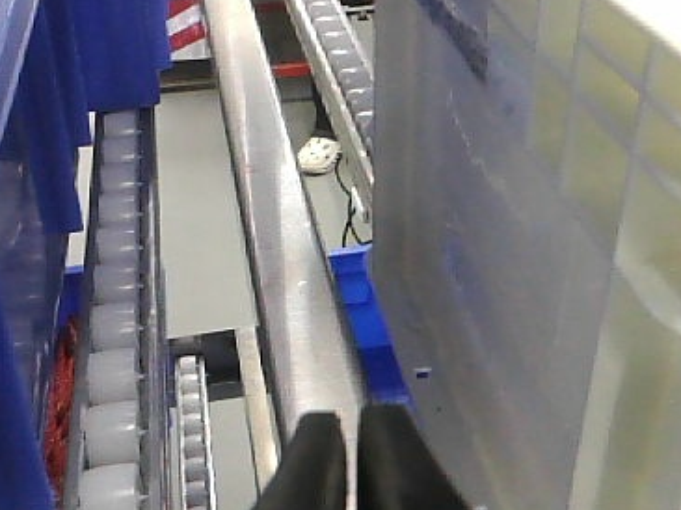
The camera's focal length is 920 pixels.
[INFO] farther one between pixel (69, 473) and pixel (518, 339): Pixel (69, 473).
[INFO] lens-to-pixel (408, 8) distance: 34.5 cm.
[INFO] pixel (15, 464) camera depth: 31.3 cm.
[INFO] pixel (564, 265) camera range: 23.3 cm.
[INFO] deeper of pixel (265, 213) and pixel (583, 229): Pixel (265, 213).
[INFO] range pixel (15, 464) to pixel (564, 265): 19.6 cm.
